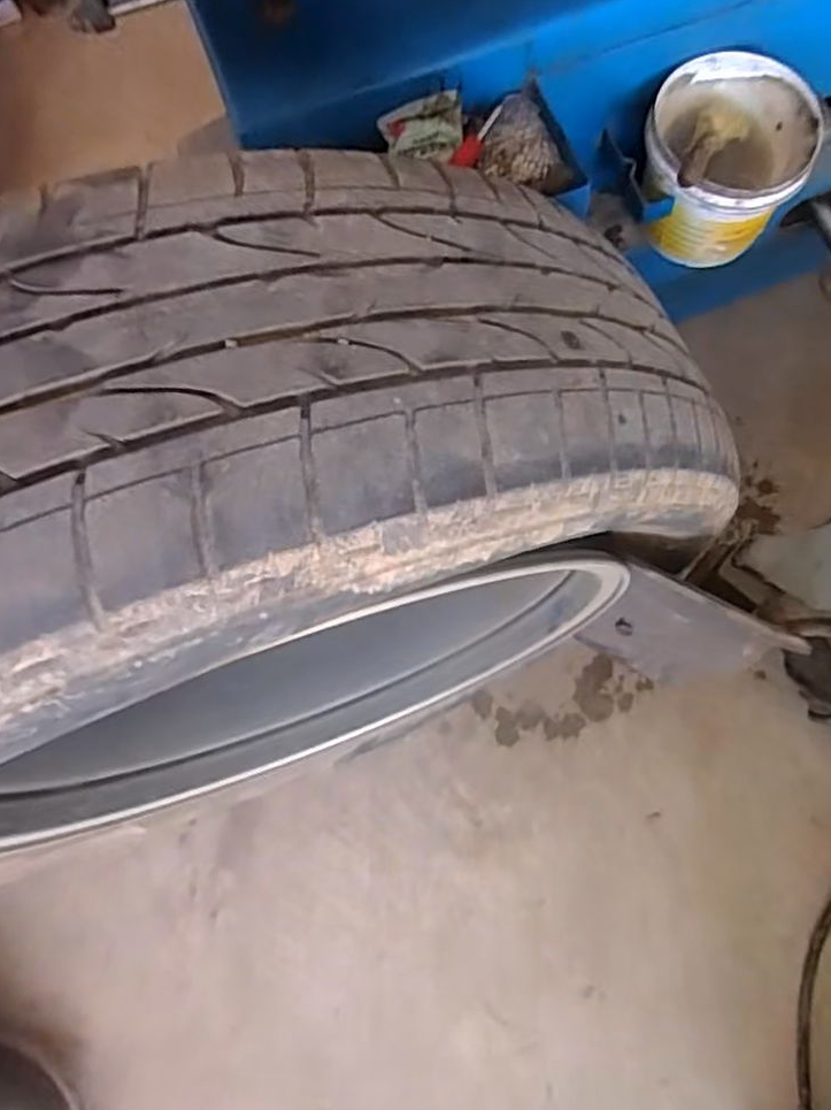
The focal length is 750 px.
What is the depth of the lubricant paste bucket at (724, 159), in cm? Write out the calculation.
Endpoints: (729, 50), (729, 263)
Actual size ≈ 17.0 cm
Size in pixels = 263 - 50 = 213 px
Distance from the camera = focal length · actual size / size in pixels = 750 · 17.0 / 213 = 59.9 cm
